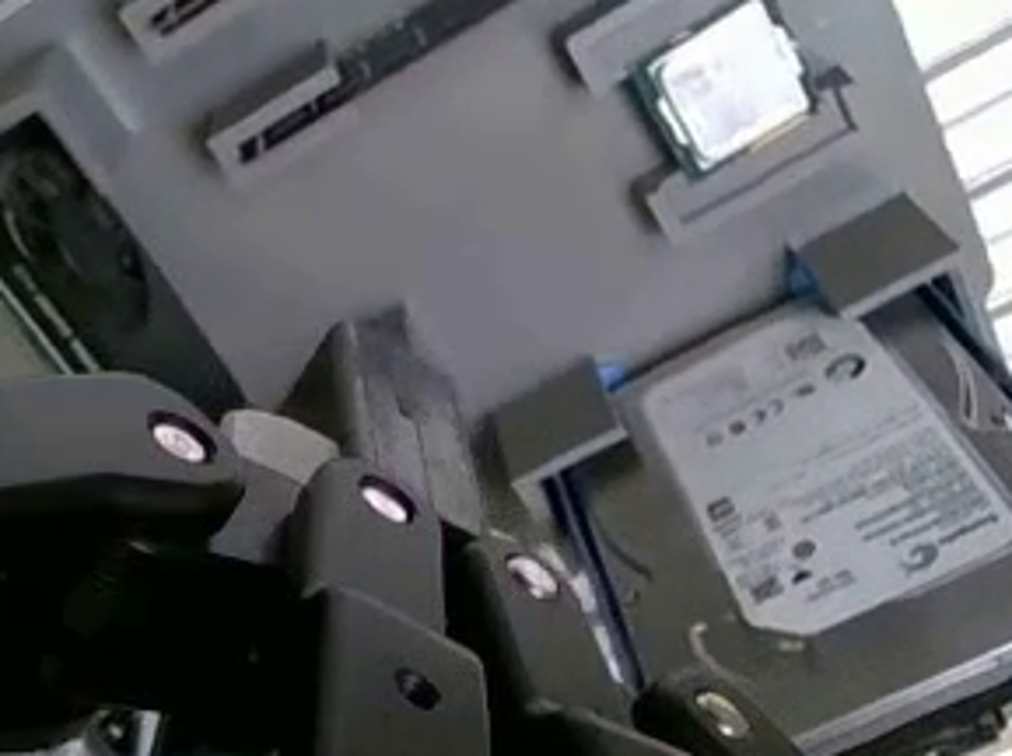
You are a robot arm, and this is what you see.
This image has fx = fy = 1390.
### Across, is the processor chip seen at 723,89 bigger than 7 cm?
No.

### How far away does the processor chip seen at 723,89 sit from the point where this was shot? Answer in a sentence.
The processor chip seen at 723,89 is at a depth of 33.7 cm.

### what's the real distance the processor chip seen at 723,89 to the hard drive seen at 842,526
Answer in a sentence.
Taking depth into account, the processor chip seen at 723,89 and the hard drive seen at 842,526 are 11.1 cm apart.

